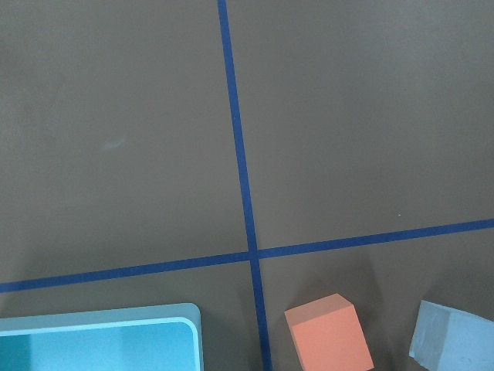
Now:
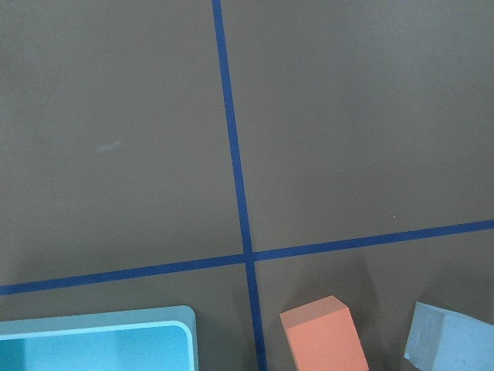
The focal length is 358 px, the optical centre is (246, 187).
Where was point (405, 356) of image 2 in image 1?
[410, 355]
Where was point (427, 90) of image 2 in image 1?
[432, 87]
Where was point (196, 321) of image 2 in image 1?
[201, 319]
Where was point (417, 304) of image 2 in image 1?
[423, 302]
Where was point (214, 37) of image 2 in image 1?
[220, 35]
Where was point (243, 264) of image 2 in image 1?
[248, 262]
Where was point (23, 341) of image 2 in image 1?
[30, 336]
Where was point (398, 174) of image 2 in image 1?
[403, 172]
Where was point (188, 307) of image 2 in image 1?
[193, 304]
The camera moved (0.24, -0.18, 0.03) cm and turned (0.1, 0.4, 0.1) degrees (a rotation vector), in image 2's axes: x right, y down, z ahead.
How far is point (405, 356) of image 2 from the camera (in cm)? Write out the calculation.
In image 1: (410, 355)
Lens distortion: small
With the camera's turn undone = (410, 355) rotated by (-0.1, -0.4, -0.1) degrees = (407, 355)
Shift in x = 407 - 405 = 2 px, too small to triangulate
Estimated depth ≈ 38.8 cm
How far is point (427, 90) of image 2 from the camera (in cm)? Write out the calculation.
In image 1: (432, 87)
Lens distortion: small
With the camera's turn undone = (432, 87) rotated by (-0.1, -0.4, -0.1) degrees = (429, 88)
Shift in x = 429 - 427 = 2 px, too small to triangulate
Estimated depth ≈ 42.2 cm
